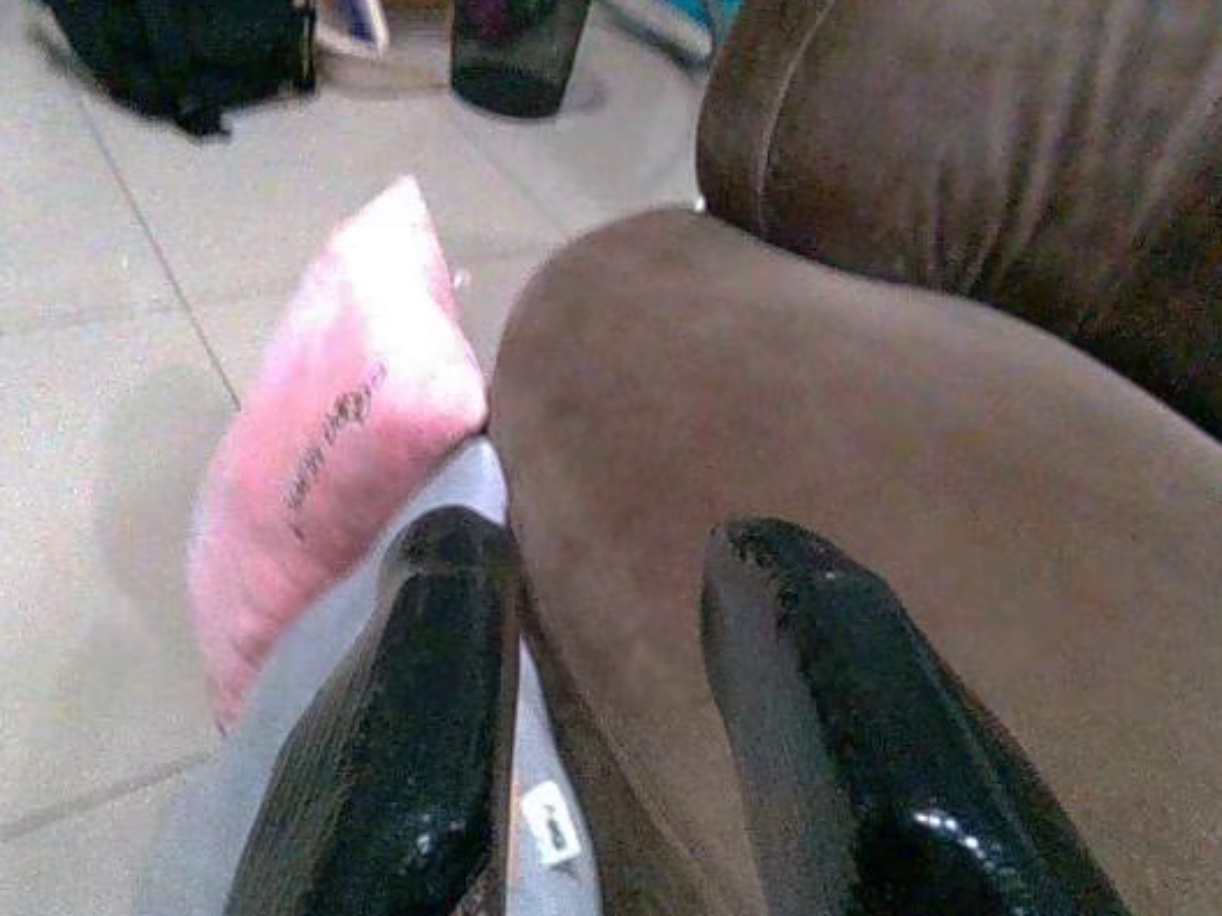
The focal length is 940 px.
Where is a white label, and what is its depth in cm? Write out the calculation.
Location: (546, 810)
Endpoints: (536, 787), (564, 861)
Size in pixels = sqrt((564 - 536)^2 + (861 - 787)^2) = 79 px
Actual size: about 2.9 cm
Depth = focal length * actual size / size in pixels = 940 * 2.9 / 79 = 34.5 cm
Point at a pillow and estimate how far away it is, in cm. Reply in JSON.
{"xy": [369, 388], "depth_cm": 54.4}
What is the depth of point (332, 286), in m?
0.611
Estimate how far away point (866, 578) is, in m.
0.081
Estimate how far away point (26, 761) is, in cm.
67.9
